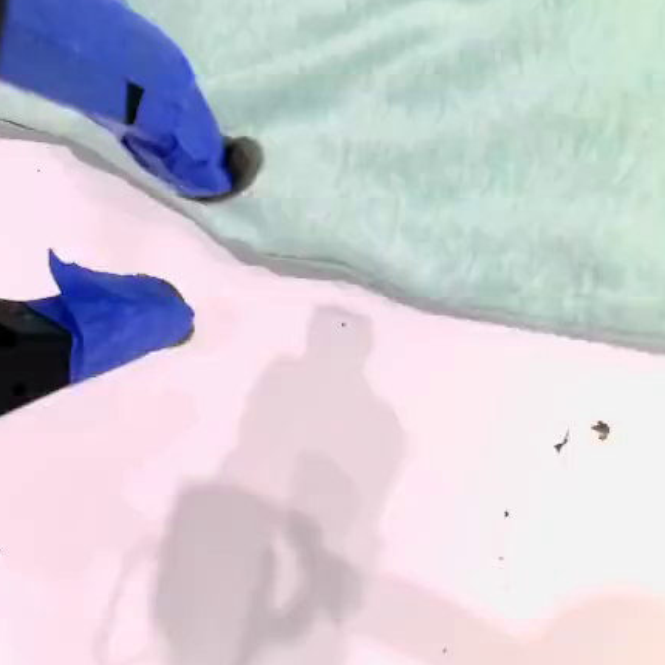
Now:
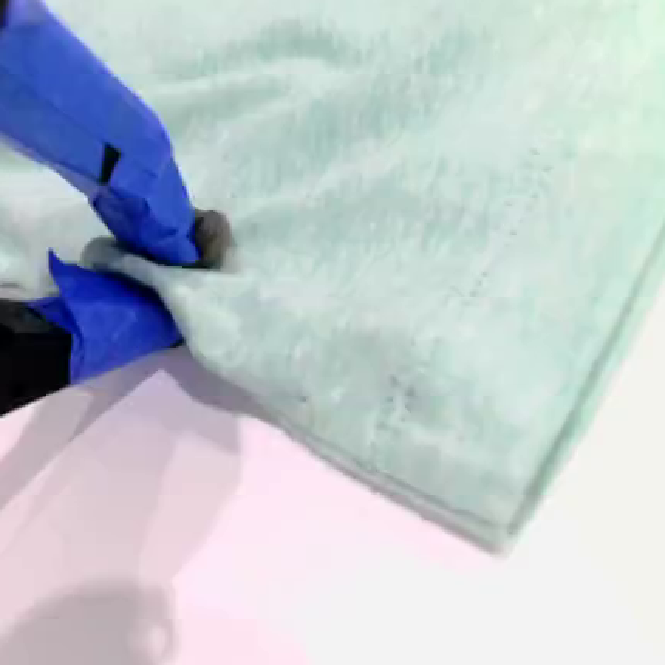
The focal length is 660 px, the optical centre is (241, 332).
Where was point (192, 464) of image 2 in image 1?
[460, 340]
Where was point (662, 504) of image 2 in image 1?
out of view
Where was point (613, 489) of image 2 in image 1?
out of view
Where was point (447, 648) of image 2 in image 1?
out of view
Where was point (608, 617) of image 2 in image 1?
out of view
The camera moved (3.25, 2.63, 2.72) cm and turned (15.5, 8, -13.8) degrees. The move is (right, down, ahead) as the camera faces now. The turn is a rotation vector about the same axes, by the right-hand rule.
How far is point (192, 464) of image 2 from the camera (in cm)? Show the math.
Match in image 1: (460, 340)
Lens distortion: too large to triangulate
Depth by eye ≈ 13.0 cm
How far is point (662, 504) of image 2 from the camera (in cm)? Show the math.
Match in image 1: out of view, so can't triangulate
Depth by eye ≈ 10.1 cm
